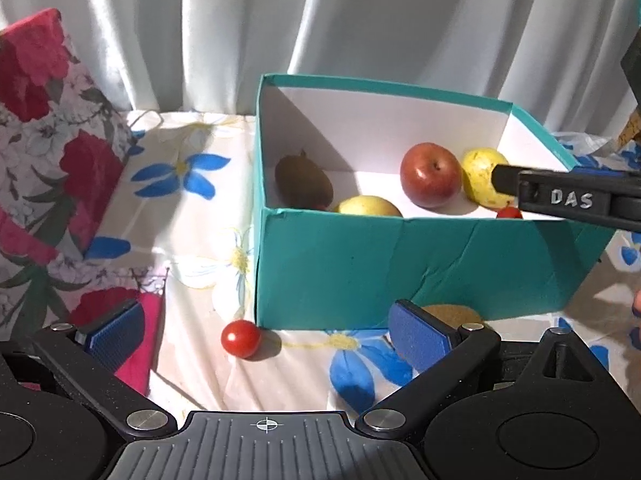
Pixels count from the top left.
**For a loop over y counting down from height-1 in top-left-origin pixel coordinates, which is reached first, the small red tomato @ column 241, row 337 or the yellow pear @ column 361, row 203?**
the small red tomato

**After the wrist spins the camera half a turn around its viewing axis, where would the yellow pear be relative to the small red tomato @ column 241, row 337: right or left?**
left

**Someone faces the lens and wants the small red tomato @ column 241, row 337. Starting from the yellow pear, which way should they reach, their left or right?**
right

